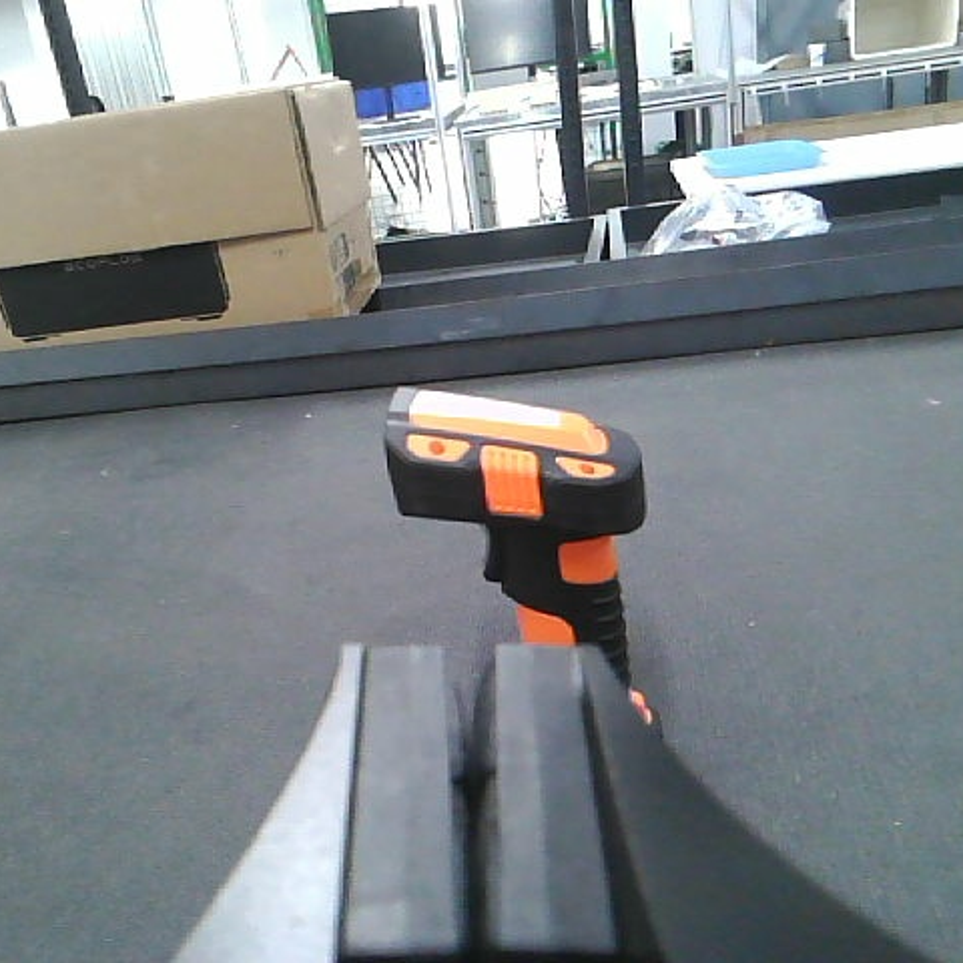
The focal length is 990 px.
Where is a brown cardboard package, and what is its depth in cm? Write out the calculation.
Position in the image: (199, 215)
Endpoints: (97, 115), (131, 335)
Apparent size = sqrt((131 - 97)**2 + (335 - 115)**2) = 223 px
Physical size ~ 22.5 cm
Depth = focal length * physical size / apparent size = 990 * 22.5 / 223 = 99.9 cm
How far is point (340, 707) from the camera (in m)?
0.101
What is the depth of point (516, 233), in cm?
185.4
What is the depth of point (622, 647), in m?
0.423
